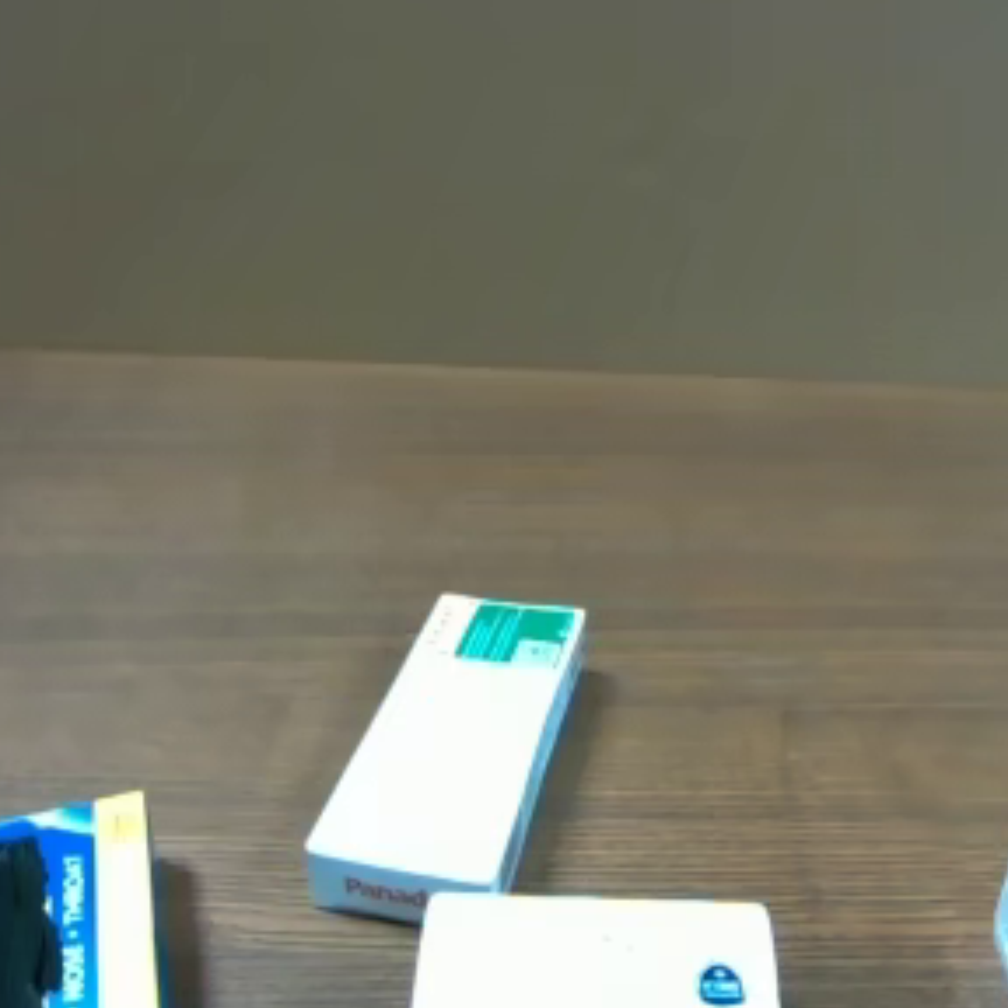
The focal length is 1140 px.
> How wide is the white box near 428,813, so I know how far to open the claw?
5.3 centimeters
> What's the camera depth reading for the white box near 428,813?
30.1 centimeters
